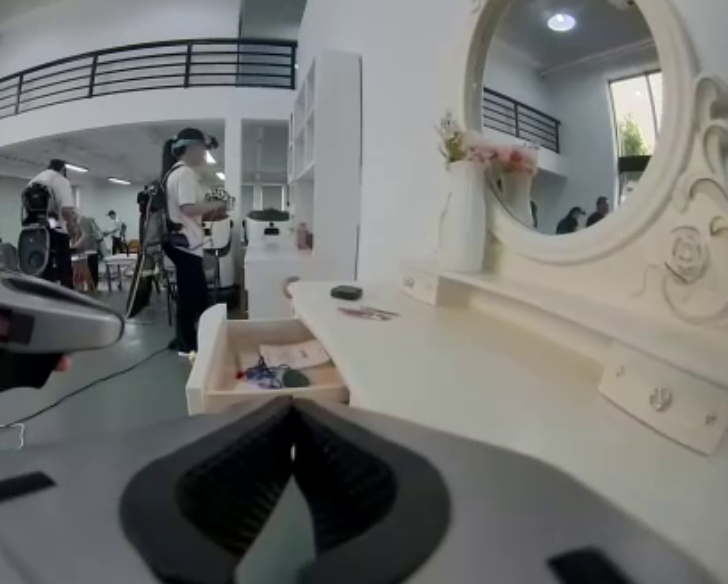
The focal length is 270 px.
- Which has the larger depth value, pixel (332, 197) or pixel (88, 258)?
- Pixel (88, 258) is farther.
- So how far away from us is pixel (207, 74) in this picture? In m, please. Round it.
- It's about 2.6m away.
- Which one's further back, pixel (239, 77) or pixel (330, 252)?
- Pixel (239, 77).
